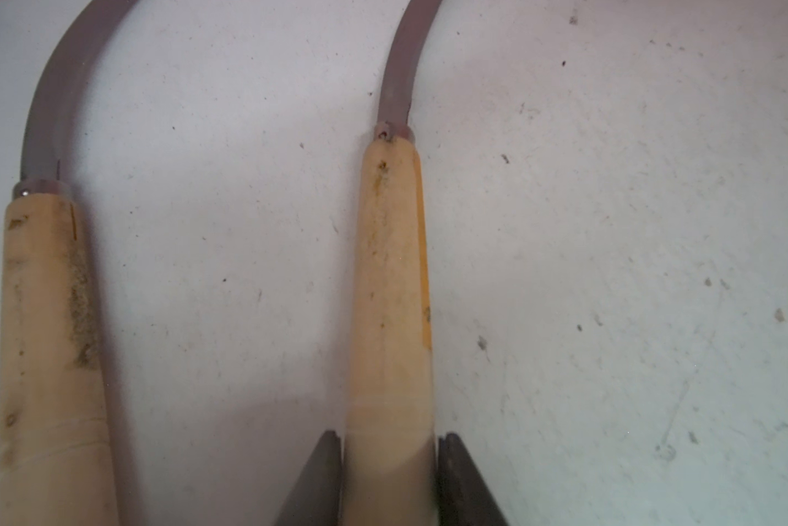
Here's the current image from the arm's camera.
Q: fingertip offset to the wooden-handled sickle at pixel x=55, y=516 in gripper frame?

Go 80 mm left, 7 mm down and 11 mm back.

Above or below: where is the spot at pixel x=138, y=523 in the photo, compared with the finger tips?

The spot at pixel x=138, y=523 appears below the finger tips in the photo.

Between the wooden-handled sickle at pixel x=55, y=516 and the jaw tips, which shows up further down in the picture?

The wooden-handled sickle at pixel x=55, y=516 is further down in the picture.

